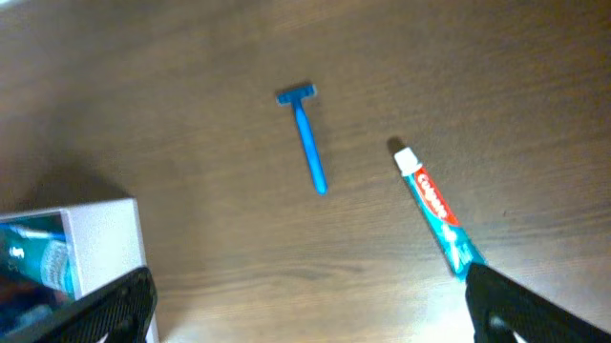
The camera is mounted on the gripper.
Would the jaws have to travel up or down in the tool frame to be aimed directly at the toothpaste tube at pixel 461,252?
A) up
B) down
B

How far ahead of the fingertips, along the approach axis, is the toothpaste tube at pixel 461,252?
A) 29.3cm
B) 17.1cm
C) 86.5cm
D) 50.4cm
B

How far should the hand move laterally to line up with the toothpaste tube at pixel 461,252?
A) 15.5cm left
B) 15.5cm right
B

